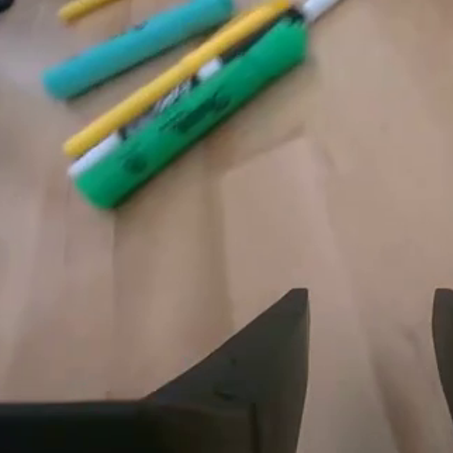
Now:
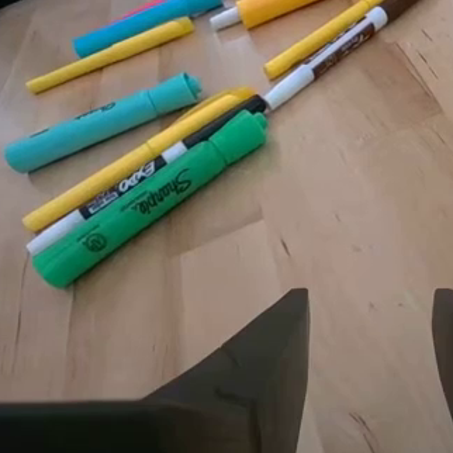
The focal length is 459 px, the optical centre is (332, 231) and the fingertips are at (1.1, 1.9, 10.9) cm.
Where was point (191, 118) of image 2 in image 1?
[226, 33]
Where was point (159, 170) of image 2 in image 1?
[196, 88]
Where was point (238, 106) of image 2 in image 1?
[274, 17]
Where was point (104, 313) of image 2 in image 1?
[147, 235]
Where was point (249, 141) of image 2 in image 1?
[288, 54]
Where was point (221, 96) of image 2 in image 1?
[256, 9]
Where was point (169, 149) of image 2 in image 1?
[205, 66]
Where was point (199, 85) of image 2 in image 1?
out of view
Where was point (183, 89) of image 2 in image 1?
[215, 3]
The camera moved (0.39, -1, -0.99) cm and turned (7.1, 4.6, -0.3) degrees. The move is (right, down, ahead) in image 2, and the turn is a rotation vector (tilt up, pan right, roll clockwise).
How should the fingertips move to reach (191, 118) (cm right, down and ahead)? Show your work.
Same point in image 1: (226, 33)
Lens distortion: small
Corrected for the turn = (226, 33) rotated by (-7.1, -4.6, 0.3) degrees = (193, 93)
Shift in y = 93 - 118 = -25 px
Pixels from centre = 93 - 231 = -138 px
Depth = (focal length * move down - pixels from centre * move ahead) / shift = (459 * (-1) - (-138) * (-0.99)) / (-25) = (-459 - 136.62) / (-25) = -595.62 / (-25) = 23.8 cm
Right of the camera = (x - centre x) * depth / focal length = (191 - 332) * 23.8 / 459 = -7.3 cm
Down from the camera = (y - centre y) * depth / focal length = (118 - 231) * 23.8 / 459 = -5.9 cm
Offset = (right, down, depth) - fingertips = (-7.3, -5.9, 23.8) - (1.1, 1.9, 10.9) = (-8.4, -7.8, 12.9) cm
Would closing now pinch that exact spot? no
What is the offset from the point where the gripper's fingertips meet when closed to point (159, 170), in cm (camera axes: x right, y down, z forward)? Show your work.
Same point in image 1: (196, 88)
Lens distortion: small
Corrected for the turn = (196, 88) rotated by (-7.1, -4.6, 0.3) degrees = (160, 145)
Shift in y = 145 - 170 = -25 px
Pixels from centre = 145 - 231 = -86 px
Depth = (focal length * move down - pixels from centre * move ahead) / shift = (459 * (-1) - (-86) * (-0.99)) / (-25) = (-459 - 85.14) / (-25) = -544.14 / (-25) = 21.8 cm
Right of the camera = (x - centre x) * depth / focal length = (159 - 332) * 21.8 / 459 = -8.2 cm
Down from the camera = (y - centre y) * depth / focal length = (170 - 231) * 21.8 / 459 = -2.9 cm
Offset = (right, down, depth) - fingertips = (-8.2, -2.9, 21.8) - (1.1, 1.9, 10.9) = (-9.3, -4.8, 10.9) cm
Would closing now pinch that exact spot? no
